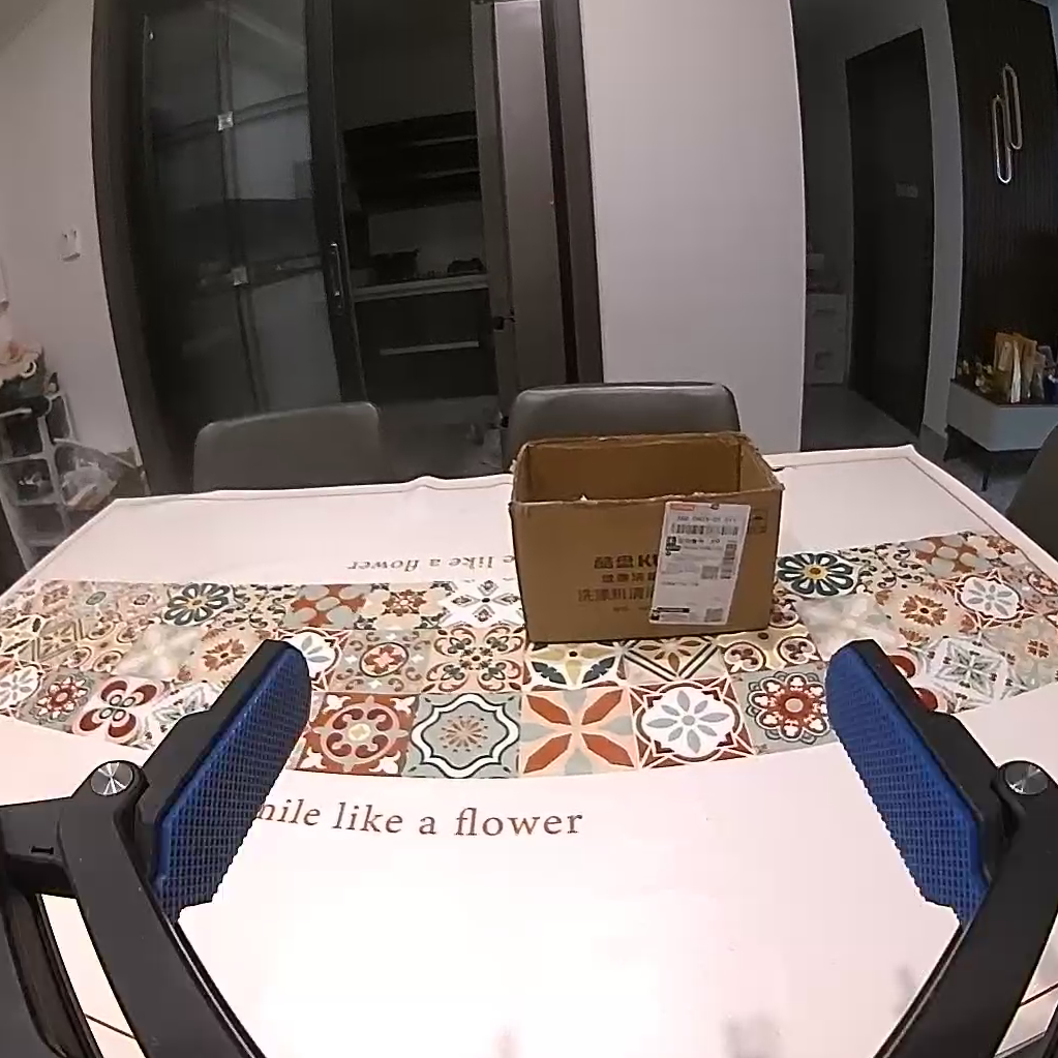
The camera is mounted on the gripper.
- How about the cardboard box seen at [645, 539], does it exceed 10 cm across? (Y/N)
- Y
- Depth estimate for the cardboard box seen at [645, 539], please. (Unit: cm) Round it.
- 53 cm
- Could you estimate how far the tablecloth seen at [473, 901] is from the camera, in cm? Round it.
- 33 cm
